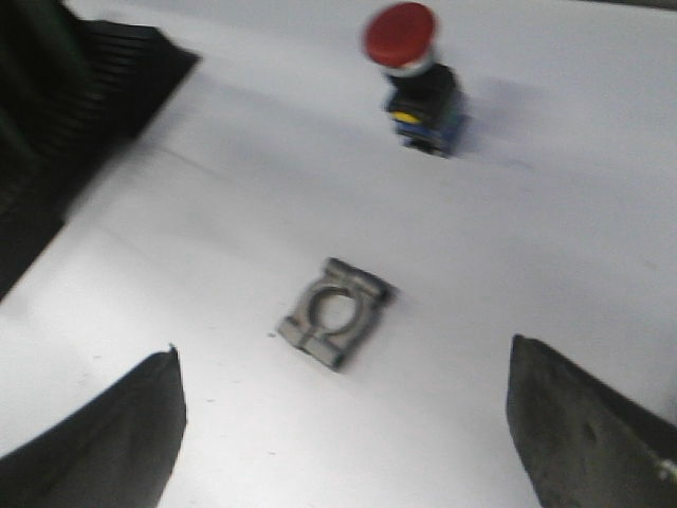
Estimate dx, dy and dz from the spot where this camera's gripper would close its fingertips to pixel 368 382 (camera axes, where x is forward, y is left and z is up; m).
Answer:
(0.143, -0.014, -0.038)

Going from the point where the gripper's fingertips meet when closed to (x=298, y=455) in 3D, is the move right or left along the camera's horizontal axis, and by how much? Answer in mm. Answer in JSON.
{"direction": "left", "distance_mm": 21}

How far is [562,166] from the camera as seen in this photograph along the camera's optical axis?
10.99 inches

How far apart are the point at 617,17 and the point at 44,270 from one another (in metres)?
0.42

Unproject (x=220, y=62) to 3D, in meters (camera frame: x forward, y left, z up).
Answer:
(0.435, 0.095, 0.148)

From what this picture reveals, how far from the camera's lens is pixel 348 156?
1.105 ft

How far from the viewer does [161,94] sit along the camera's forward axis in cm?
43.2

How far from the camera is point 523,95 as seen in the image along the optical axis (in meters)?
0.31

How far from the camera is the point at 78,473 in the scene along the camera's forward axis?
7.3 centimetres

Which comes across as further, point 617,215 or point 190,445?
point 190,445

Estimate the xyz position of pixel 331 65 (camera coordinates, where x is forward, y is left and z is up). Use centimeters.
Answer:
(38.5, 0.3, 13.0)

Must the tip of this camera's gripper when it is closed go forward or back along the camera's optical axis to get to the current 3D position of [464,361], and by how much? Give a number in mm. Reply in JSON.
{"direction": "forward", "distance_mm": 132}

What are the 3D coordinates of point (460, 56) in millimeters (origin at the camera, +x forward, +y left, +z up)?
(343, -82, 121)

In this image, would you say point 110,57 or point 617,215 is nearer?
point 617,215

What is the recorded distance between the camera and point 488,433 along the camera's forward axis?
23.0 centimetres

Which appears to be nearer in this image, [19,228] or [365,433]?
[365,433]

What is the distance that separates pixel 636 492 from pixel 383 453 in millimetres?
184

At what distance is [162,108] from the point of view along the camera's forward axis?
433 millimetres

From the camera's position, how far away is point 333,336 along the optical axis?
266 millimetres

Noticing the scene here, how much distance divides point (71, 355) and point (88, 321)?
2.3 cm

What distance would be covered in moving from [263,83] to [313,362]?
229mm

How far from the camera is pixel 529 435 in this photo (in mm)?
105

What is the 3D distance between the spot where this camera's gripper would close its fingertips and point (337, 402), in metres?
0.15

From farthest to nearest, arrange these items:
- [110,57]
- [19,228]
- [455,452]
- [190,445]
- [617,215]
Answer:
[110,57]
[19,228]
[190,445]
[617,215]
[455,452]

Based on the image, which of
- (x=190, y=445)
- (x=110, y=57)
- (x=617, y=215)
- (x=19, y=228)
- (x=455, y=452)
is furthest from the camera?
(x=110, y=57)

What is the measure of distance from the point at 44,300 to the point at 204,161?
0.488 ft

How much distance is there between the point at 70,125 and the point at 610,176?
0.37m
